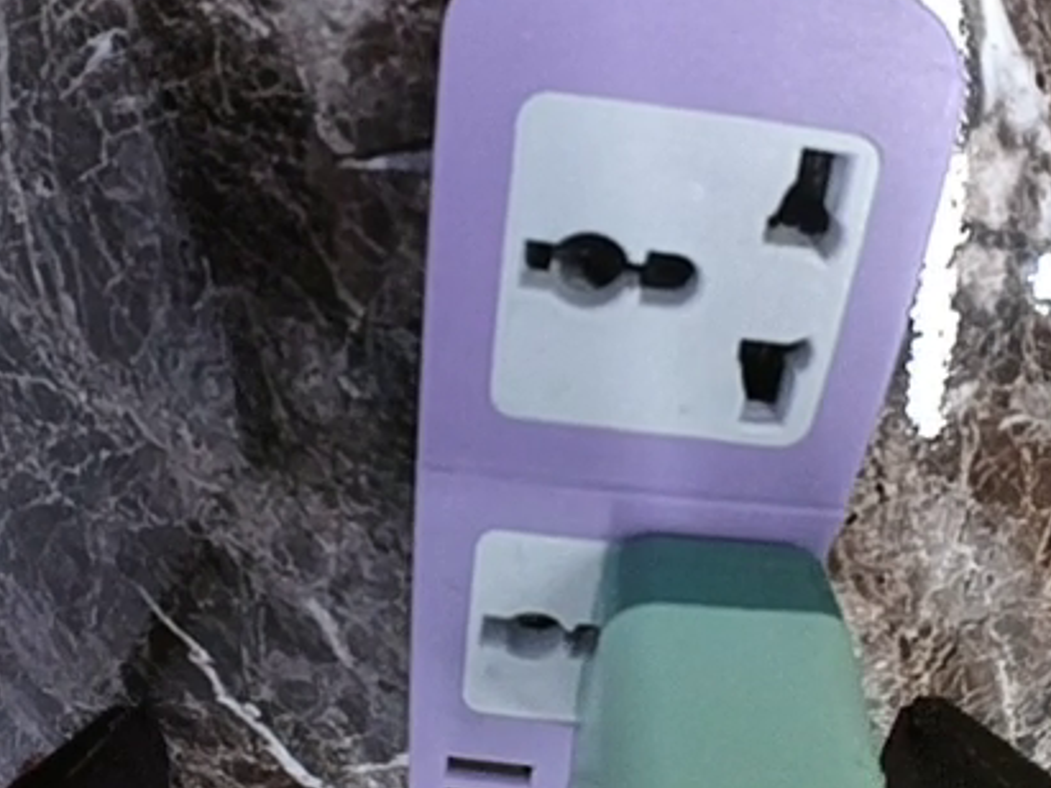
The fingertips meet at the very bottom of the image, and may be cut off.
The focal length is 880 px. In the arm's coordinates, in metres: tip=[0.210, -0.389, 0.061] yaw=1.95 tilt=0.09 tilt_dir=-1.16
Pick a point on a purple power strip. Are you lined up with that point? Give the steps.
Purple power strip: pixel (630, 21)
Where the gripper would land: (545, 672)
Error right in the picture ≈ 0.009 m
Error up in the picture ≈ 0.078 m
Picture right, in the arm's axes = (cos(yaw), sin(yaw)) = (cos(1.95), sin(1.95)) = (-0.370, 0.929)
Picture up, in the arm's axes = (-sin(yaw), cos(yaw)) = (-0.929, -0.370)
Move = error right × picture right + error up × picture up = 0.009 × (-0.370, 0.929) + 0.078 × (-0.929, -0.370) = (-0.076, -0.020) m
Goal = tip + move = (0.210, -0.389) + (-0.076, -0.020) = (0.134, -0.409) m
Length of the move = √((-0.076)² + (-0.020)²) = 0.079 m
Lined up (within 0.02 m)? 0.079 ≥ 0.02, so no
